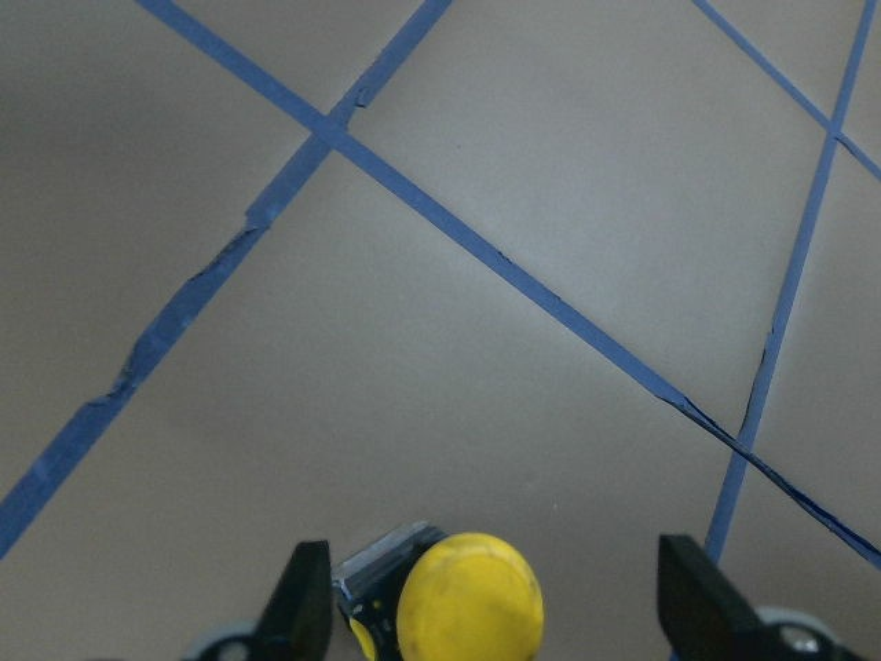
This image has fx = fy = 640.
Question: How much approach distance remains between the fingertips and the yellow cap seen at x=470, y=606 in millimeters? Answer in JSON.
Answer: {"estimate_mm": 16}

Question: Looking at the image, how far left or right of the fingertips is the yellow cap seen at x=470, y=606 in millimeters? Answer in JSON. Count right as positive.
Answer: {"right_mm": -4}

Question: In the wrist-mounted camera's frame, is an up or a down shift needed to point at the yellow cap seen at x=470, y=606? Answer in JSON.
Answer: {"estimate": "down"}

